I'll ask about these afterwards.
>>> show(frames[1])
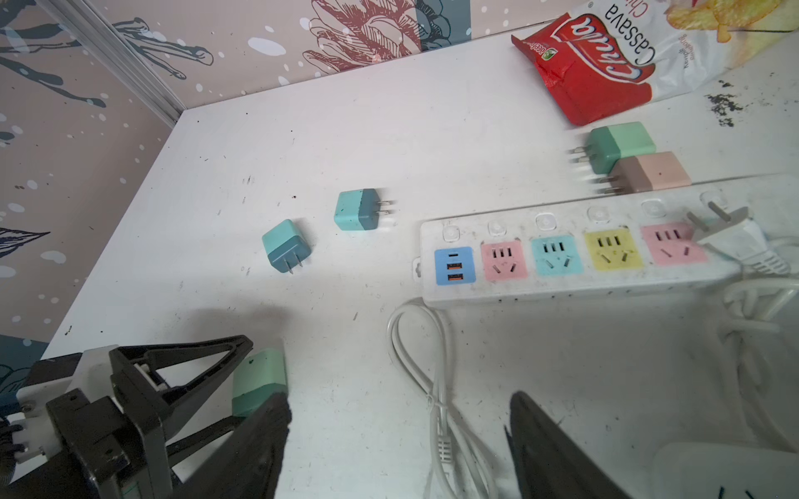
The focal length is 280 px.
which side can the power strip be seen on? right
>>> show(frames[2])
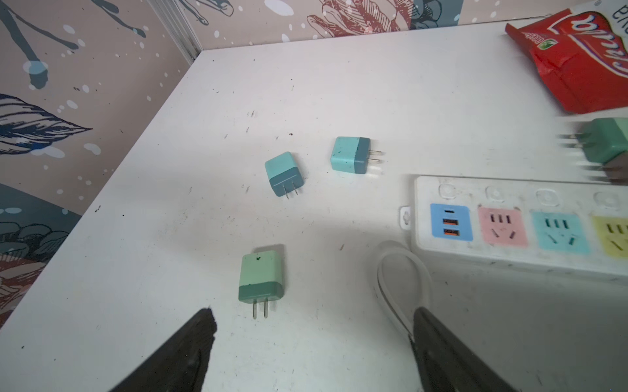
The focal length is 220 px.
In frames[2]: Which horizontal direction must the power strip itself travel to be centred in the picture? left
